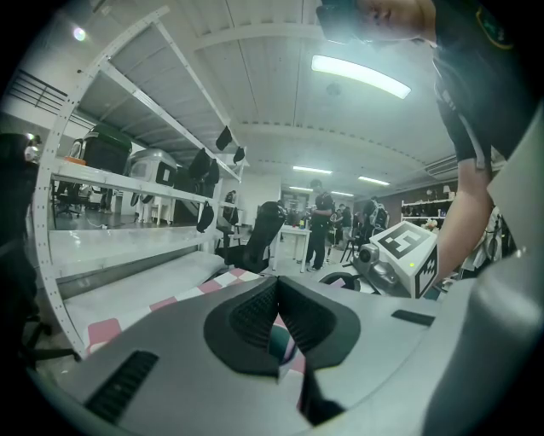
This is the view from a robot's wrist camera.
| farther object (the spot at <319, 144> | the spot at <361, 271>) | spot at <319, 144> |
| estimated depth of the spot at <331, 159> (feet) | 11.6 |
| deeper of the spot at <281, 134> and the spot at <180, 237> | spot at <281, 134> |
